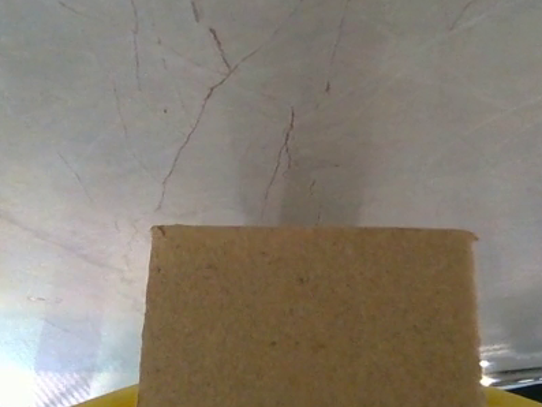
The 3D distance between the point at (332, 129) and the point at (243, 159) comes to 0.9 inches.
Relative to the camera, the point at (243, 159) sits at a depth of 4.6 inches.
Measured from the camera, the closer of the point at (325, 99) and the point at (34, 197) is the point at (325, 99).
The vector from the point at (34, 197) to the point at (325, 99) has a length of 3.1 inches.
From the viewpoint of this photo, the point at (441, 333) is 2.4 inches away.
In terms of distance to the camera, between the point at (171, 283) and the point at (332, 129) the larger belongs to the point at (332, 129).
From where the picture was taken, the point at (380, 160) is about 4.6 inches away.
